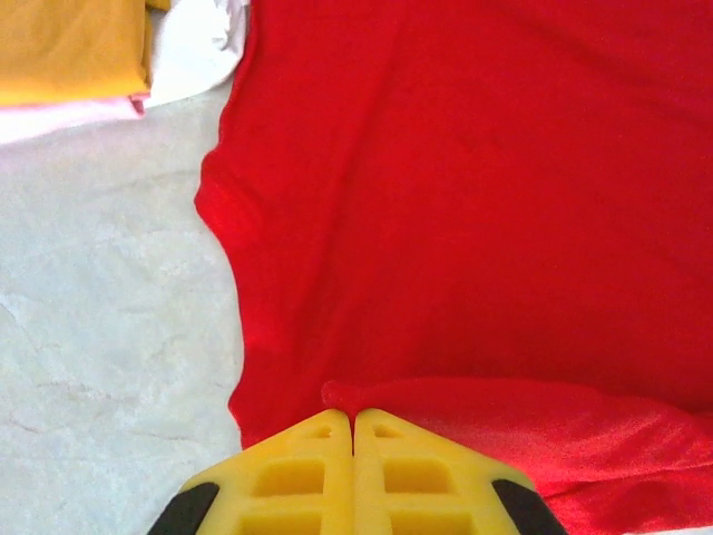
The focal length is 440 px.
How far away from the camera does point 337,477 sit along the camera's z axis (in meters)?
0.065

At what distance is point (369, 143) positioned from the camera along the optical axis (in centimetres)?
26.5

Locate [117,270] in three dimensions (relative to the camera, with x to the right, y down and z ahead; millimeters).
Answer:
(-154, 1, 287)

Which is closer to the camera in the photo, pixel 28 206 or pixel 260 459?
pixel 260 459

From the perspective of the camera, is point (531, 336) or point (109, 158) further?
point (109, 158)

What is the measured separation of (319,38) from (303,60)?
17 millimetres

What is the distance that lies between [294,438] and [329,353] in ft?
0.602

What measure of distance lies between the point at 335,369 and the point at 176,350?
104mm

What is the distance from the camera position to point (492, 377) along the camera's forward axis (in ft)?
0.809

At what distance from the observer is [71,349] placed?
28.8 centimetres

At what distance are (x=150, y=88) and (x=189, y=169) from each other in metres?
0.052

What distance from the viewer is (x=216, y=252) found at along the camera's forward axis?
0.278 metres

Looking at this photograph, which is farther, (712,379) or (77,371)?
(77,371)

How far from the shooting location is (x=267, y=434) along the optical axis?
25.9 centimetres

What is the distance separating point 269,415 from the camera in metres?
0.261

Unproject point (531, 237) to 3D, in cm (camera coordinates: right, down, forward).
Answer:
(10.4, -1.8, 25.0)

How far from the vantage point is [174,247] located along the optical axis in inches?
11.13
